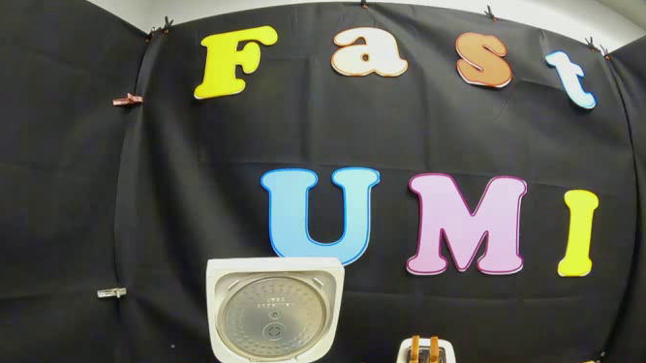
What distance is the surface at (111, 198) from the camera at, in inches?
33.0in
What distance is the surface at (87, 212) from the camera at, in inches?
29.0in
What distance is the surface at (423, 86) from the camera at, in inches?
34.3in
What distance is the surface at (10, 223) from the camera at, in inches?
18.7in
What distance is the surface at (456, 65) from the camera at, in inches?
34.2in
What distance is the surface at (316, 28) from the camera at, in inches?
37.7in
